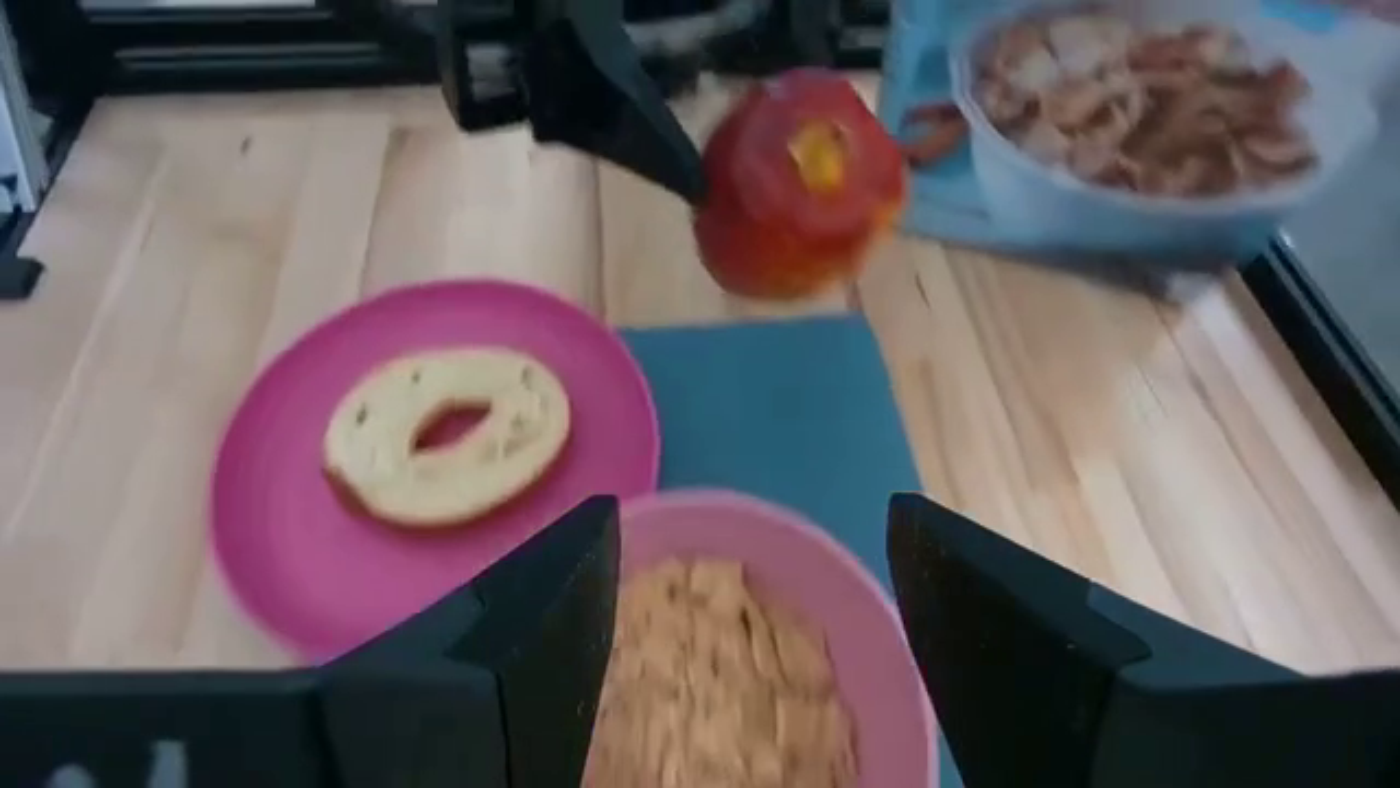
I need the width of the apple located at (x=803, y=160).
about 7 cm
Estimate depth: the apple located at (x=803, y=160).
about 22 cm
